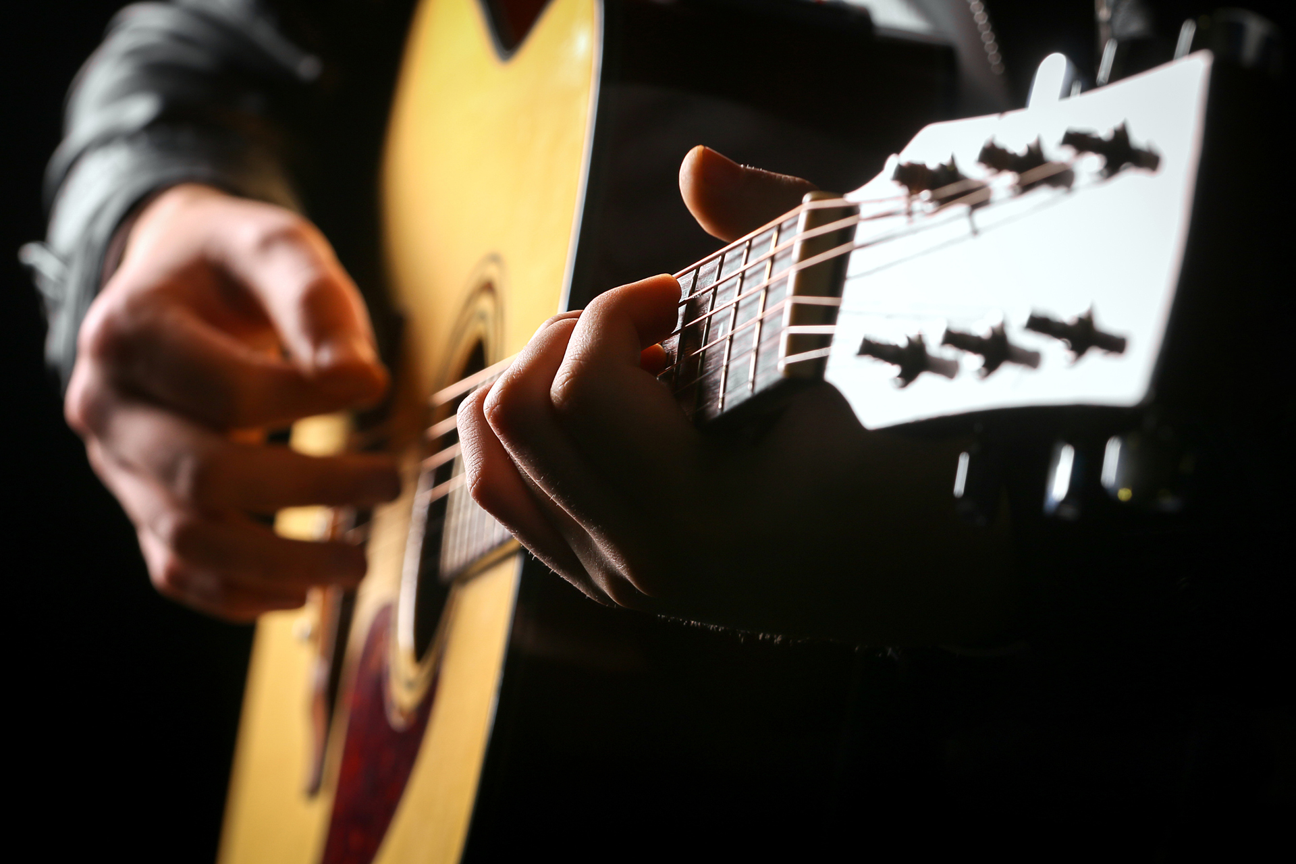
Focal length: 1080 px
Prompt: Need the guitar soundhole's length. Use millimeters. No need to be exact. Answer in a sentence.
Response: It's about 100 mm long.

